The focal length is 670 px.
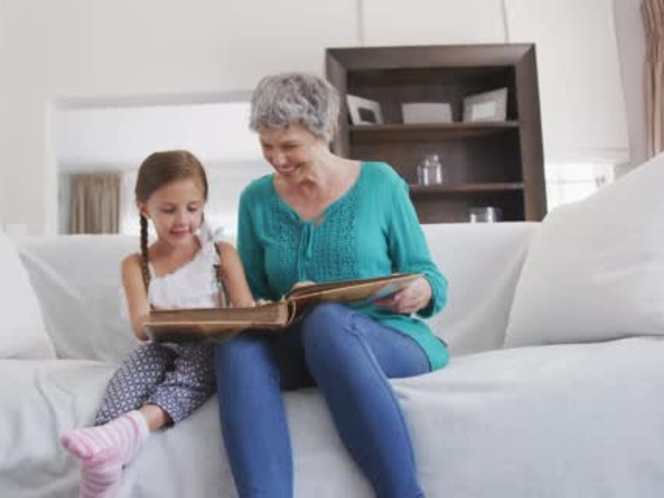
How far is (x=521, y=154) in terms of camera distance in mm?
3388

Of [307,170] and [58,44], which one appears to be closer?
[307,170]

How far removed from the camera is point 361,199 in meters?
1.44

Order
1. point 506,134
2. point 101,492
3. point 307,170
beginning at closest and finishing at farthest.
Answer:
1. point 101,492
2. point 307,170
3. point 506,134

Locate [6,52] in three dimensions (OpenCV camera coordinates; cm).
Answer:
(-188, -114, 375)

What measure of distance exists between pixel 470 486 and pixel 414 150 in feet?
9.19

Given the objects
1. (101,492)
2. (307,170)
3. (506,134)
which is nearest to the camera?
(101,492)

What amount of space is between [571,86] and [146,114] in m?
3.66

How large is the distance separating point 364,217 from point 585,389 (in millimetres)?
538

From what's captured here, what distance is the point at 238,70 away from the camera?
3736 mm

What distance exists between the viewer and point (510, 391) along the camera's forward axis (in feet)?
3.71

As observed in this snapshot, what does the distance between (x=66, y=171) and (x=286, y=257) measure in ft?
24.2

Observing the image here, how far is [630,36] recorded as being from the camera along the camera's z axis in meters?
3.87

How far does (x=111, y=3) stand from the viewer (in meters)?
3.76

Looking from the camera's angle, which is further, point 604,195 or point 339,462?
point 604,195

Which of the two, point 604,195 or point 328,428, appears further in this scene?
point 604,195

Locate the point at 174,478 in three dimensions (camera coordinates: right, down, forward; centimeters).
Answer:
(-25, 37, 106)

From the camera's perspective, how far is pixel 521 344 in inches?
64.1

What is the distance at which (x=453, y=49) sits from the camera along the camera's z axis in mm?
3415

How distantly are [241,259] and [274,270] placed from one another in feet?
0.42

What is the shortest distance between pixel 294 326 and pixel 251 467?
0.30m

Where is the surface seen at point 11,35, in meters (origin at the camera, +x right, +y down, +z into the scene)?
(-1.86, -1.24, 3.75)

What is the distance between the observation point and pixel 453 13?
377 cm
